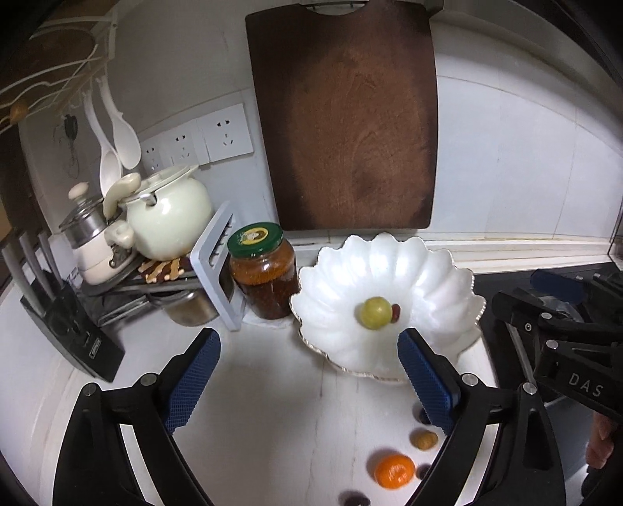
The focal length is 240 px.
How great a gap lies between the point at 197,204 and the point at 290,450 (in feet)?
1.216

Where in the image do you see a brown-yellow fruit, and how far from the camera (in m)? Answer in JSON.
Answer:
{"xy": [424, 440], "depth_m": 0.193}

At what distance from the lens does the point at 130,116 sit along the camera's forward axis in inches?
12.47

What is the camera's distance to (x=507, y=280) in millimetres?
364

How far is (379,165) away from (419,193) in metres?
0.081

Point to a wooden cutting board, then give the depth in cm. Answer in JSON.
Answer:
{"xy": [343, 116], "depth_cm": 29.3}

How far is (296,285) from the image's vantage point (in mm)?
374

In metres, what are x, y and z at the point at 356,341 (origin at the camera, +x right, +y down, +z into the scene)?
(0.070, 0.113, 0.333)

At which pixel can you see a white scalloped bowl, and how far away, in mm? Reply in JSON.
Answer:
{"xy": [440, 280], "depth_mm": 371}

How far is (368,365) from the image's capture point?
0.292m

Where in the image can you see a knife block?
[65,323]

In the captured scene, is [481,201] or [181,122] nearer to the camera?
[181,122]

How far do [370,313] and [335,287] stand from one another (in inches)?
3.76

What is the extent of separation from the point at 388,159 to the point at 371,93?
0.104 meters

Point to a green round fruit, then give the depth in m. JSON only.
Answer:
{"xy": [375, 312], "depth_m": 0.324}

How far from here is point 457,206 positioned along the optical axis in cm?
38.1

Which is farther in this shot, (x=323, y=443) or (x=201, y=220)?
(x=201, y=220)

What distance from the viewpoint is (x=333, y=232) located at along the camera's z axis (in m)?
0.458

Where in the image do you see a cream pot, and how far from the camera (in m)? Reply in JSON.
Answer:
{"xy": [168, 217], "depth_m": 0.300}

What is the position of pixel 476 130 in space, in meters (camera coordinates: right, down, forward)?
(0.285, -0.226, 0.284)

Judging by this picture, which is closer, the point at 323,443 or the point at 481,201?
the point at 323,443

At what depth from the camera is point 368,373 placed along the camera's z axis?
268 mm

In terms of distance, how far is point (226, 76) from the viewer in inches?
11.11
